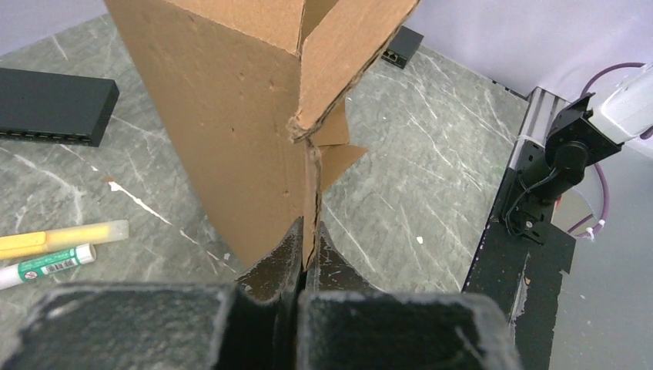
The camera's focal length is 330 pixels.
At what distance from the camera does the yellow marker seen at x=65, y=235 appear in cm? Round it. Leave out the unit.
34
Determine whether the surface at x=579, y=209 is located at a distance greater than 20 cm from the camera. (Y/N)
Y
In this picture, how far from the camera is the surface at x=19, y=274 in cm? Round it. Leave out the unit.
31
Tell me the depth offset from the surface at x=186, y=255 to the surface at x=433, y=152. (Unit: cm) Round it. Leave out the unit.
16
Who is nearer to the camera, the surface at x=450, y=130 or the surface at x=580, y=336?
surface at x=580, y=336
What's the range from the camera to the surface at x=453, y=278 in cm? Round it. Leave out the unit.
42
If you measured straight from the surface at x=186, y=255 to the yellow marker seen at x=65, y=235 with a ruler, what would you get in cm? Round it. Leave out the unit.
12
